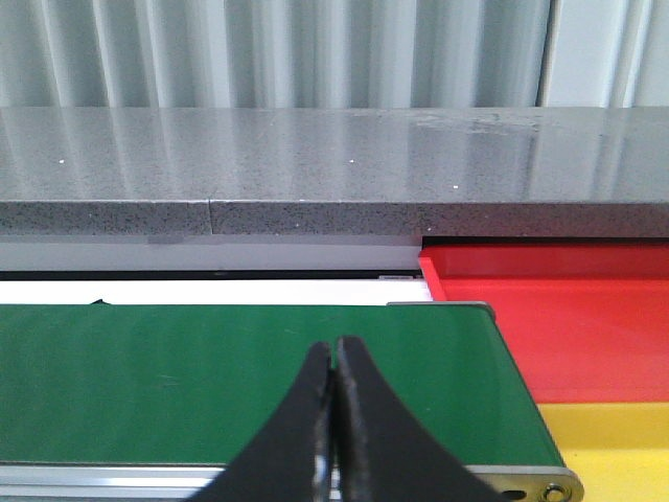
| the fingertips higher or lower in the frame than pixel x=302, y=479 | Higher. |
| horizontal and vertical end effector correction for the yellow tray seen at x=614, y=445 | 7 inches right, then 7 inches down. |
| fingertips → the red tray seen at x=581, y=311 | 17 inches. |
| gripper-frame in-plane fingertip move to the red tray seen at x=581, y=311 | 9 inches right, then 7 inches down. |
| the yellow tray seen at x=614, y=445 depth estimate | 13 inches. |
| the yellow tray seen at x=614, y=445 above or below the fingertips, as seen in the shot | Below. |
